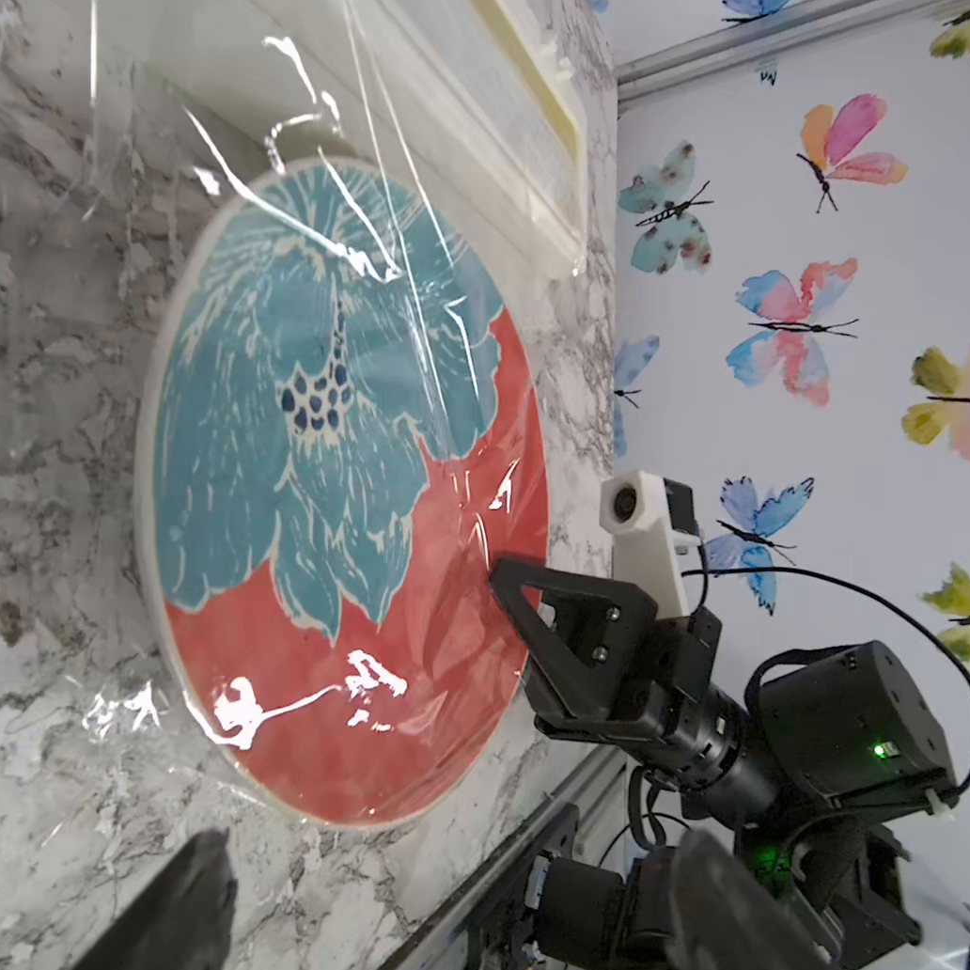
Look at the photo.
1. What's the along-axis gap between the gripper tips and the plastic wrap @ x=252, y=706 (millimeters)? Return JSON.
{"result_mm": 71}
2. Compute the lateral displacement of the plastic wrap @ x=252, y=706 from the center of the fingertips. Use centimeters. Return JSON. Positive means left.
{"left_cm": 5}
